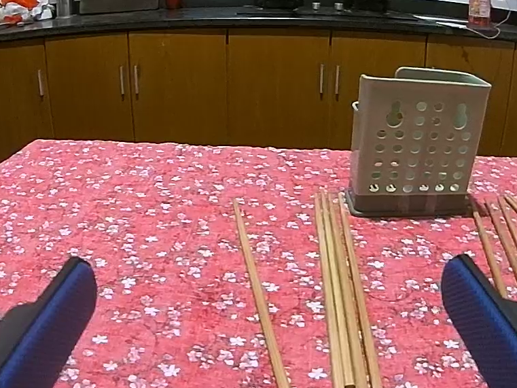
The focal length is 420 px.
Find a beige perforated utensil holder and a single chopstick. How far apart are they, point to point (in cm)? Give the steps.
Beige perforated utensil holder: at (416, 141), depth ≈ 38.7 cm
Single chopstick: at (263, 308), depth ≈ 28.0 cm
Offset in the image plane ≈ 18.8 cm
Depth offset = 38.7 - 28.0 = 10.7 cm
Distance = √(offset in the image plane² + depth offset²) = √(18.8² + 10.7²) = 21.6 cm
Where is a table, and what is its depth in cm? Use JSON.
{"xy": [110, 192], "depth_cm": 45.0}
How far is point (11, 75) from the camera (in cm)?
150.2
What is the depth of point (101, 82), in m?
1.52
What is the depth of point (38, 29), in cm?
145.5
